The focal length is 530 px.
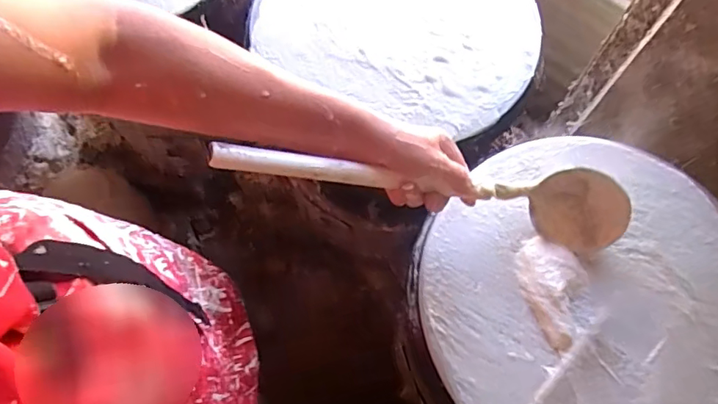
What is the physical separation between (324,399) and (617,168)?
913mm

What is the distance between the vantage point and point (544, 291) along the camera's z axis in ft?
1.75

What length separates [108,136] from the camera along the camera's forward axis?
3.979ft

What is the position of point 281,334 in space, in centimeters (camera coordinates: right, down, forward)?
(-20.1, 34.3, 136.5)

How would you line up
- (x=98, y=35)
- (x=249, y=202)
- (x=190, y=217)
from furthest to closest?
(x=190, y=217) → (x=249, y=202) → (x=98, y=35)

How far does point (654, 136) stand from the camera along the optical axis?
0.97 m

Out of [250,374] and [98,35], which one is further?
[250,374]

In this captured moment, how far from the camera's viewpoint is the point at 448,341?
53.8cm

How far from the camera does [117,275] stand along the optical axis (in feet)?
1.54

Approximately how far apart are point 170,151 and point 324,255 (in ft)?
1.97

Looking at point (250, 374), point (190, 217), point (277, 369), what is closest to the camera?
point (250, 374)

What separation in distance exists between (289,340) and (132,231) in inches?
31.91

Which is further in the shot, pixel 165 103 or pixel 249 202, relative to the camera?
pixel 249 202

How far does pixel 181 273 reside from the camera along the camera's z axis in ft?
2.28

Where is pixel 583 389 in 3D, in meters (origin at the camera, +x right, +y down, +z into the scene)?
(0.220, 0.184, 0.517)

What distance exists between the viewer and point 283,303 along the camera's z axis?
1.42m

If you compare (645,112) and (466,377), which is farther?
(645,112)

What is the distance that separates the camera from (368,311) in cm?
142.4

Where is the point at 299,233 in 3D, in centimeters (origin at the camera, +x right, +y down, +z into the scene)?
(-16.8, 9.1, 150.2)

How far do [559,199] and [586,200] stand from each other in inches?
1.14

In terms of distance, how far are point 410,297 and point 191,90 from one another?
12.55 inches

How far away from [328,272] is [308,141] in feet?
3.54

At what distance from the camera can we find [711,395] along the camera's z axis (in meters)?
0.52
